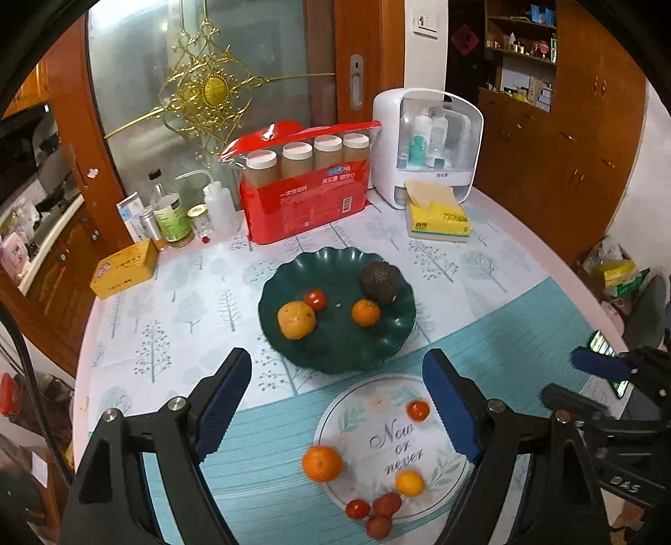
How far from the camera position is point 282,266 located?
445mm

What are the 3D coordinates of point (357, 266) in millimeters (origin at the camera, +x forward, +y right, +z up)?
(457, 42, 31)

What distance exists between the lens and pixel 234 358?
0.10 m

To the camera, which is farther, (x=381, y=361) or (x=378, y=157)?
(x=378, y=157)

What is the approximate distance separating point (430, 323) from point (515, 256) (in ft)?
1.03

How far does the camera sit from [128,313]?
16.27 inches

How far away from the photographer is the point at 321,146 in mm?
437

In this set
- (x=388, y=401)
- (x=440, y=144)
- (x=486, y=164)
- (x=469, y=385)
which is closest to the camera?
(x=469, y=385)

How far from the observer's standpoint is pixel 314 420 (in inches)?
11.65

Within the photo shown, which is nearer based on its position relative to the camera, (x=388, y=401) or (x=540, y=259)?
(x=388, y=401)

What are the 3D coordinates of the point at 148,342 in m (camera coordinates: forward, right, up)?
(0.368, -0.334, -0.105)

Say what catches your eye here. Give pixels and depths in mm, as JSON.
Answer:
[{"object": "cherry tomato", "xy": [315, 299], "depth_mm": 389}, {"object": "avocado", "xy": [380, 282], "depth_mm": 380}, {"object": "yellow-orange fruit", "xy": [297, 320], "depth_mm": 344}, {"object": "green scalloped plate", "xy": [336, 356], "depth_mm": 348}, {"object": "mandarin", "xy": [366, 312], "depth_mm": 364}, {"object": "larger orange", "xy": [322, 462], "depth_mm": 230}]

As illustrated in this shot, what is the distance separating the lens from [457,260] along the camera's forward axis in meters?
0.48

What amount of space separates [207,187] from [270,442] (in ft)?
1.64

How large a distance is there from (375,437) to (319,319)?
7.59 inches

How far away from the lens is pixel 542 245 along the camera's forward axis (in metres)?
0.52

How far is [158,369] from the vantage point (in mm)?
336

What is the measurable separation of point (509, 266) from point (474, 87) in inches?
82.37
